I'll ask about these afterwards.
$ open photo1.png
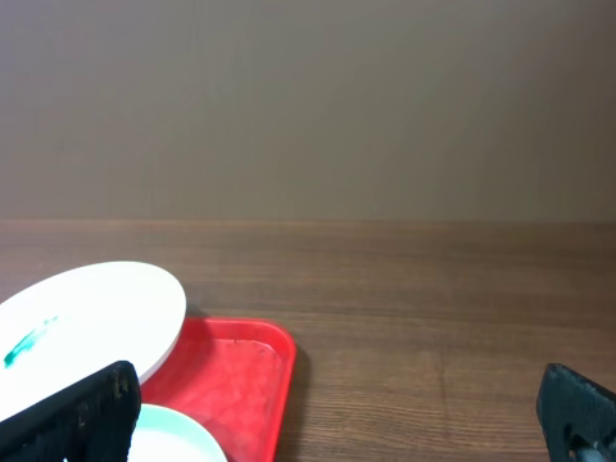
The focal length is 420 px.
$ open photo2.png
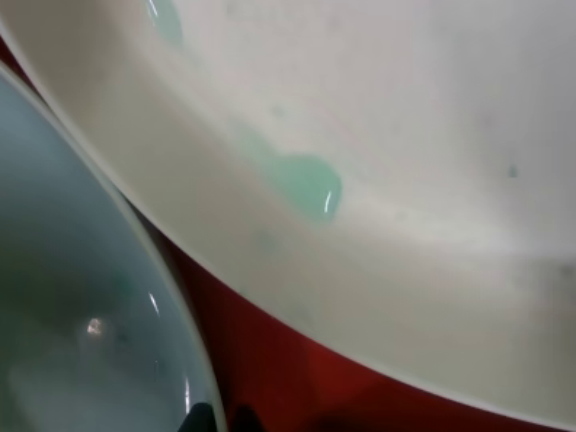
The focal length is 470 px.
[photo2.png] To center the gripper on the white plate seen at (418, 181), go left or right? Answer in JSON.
{"value": "right"}
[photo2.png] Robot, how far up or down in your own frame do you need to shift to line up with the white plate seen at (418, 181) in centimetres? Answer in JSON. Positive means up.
{"up_cm": 5.0}
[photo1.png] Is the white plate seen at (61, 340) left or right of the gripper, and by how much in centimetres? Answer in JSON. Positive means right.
{"right_cm": -25.5}
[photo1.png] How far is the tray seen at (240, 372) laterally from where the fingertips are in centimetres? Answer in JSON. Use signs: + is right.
{"right_cm": -8.4}
